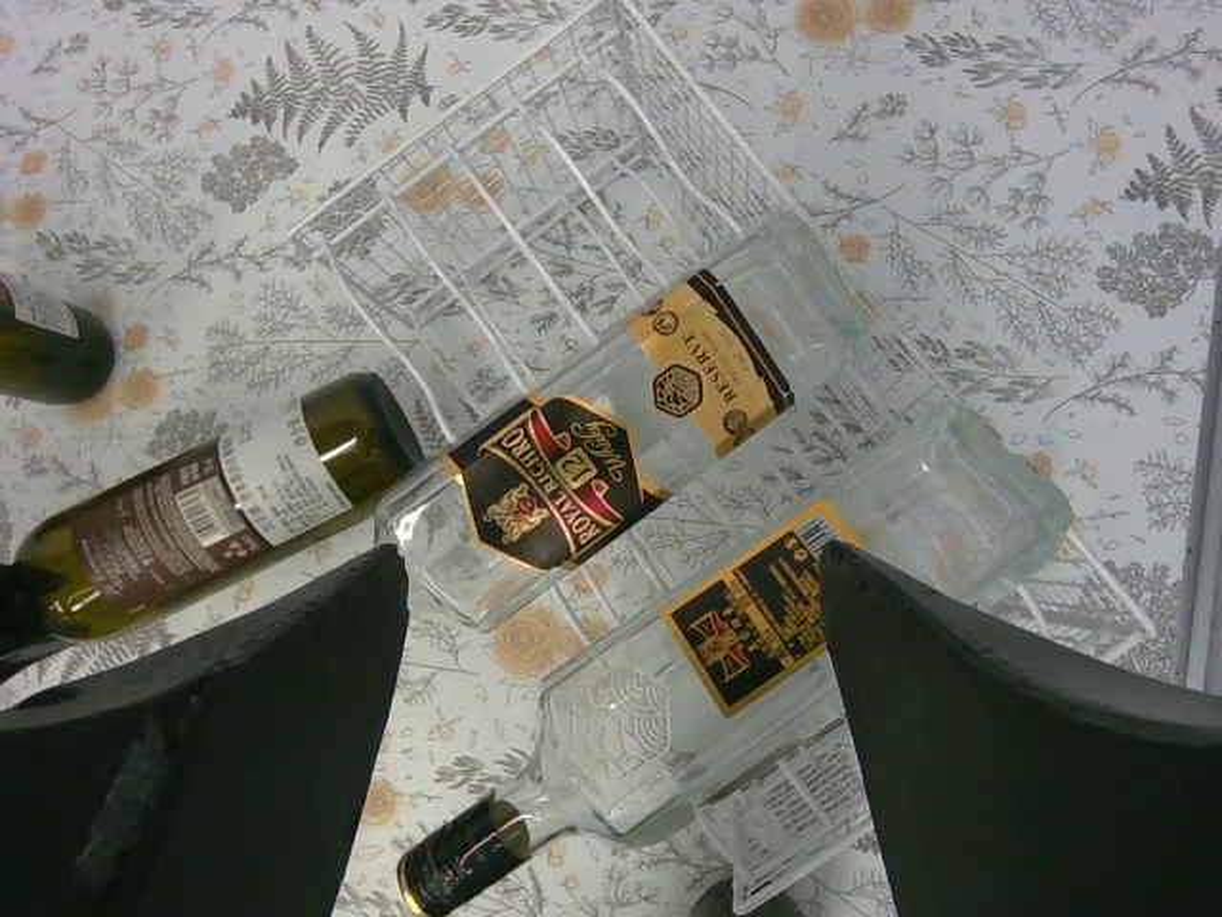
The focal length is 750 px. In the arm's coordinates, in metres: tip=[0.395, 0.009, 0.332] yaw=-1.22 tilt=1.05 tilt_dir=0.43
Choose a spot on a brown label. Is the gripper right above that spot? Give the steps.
Brown label: at (718, 381)
Spot straight below the gripper: (687, 587)
Error right in the image: about 0.023 m
Error up in the image: about 0.071 m
Image right, in the arm's axes = (cos(yaw), sin(yaw)) = (cos(-1.22), sin(-1.22)) = (0.344, -0.939)
Image up, in the arm's axes = (-sin(yaw), cos(yaw)) = (0.939, 0.344)
Move = error right * image right + error up * image up = 0.023 * (0.344, -0.939) + 0.071 * (0.939, 0.344) = (0.075, 0.003) m
Target = tip + move = (0.395, 0.009) + (0.075, 0.003) = (0.470, 0.012) m
Length of the move = sqrt(0.075^2 + 0.003^2) = 0.075 m
Lined up (within 0.02 m)? 0.075 >= 0.02, so no
